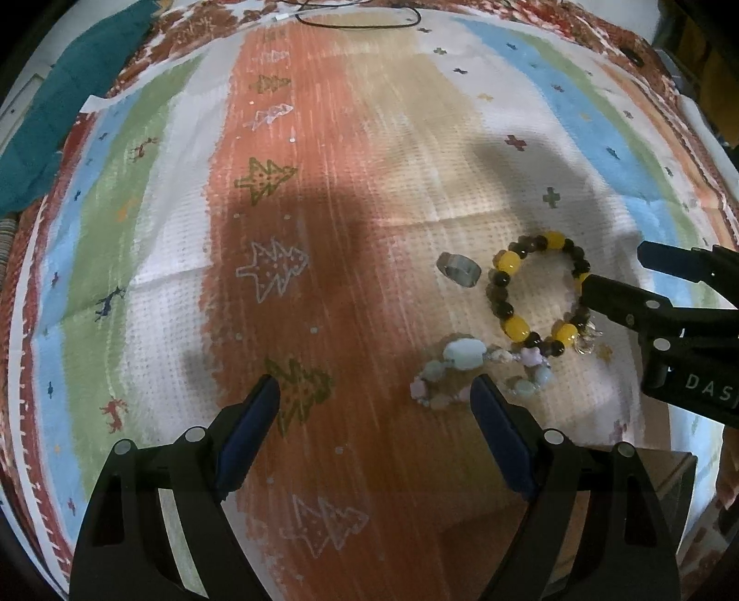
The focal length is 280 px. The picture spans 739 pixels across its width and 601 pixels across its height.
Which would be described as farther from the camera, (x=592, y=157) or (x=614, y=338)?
(x=592, y=157)

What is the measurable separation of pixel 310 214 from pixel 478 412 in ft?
0.438

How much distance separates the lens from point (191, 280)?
14.1 cm

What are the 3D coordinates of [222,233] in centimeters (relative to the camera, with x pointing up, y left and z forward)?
(4.3, 9.1, 15.0)

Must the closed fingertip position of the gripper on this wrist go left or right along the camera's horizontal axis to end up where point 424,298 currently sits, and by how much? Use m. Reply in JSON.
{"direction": "right", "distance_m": 0.026}

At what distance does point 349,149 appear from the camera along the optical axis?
0.170 meters

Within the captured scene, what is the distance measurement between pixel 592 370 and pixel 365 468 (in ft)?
0.477

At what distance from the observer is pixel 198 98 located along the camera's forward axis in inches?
7.55

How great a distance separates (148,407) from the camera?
4.74 inches

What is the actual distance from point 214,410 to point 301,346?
59 millimetres

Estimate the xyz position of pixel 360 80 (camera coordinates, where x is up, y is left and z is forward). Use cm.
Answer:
(19.8, 1.3, 19.4)

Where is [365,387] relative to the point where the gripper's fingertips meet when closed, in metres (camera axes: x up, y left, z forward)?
(-0.004, 0.004, 0.000)

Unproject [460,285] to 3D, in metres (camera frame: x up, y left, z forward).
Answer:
(0.010, -0.046, 0.147)

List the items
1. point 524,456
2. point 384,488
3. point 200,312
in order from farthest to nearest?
point 200,312, point 384,488, point 524,456

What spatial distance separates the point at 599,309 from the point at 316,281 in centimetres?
14.6

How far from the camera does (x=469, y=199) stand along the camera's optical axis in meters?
0.162

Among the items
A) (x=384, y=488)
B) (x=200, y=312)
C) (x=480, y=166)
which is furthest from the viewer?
(x=480, y=166)

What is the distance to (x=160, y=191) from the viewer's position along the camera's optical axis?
0.161 meters

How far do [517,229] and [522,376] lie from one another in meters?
0.088

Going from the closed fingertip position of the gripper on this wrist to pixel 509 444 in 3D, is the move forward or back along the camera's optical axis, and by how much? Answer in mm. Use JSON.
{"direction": "back", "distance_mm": 57}

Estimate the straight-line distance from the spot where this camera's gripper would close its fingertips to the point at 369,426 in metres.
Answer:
0.023

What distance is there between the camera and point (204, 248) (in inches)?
5.78

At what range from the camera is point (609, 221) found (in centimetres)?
15.7

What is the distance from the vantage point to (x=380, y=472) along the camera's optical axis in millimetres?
118

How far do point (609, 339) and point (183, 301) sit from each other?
0.873 feet

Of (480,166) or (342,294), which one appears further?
(480,166)
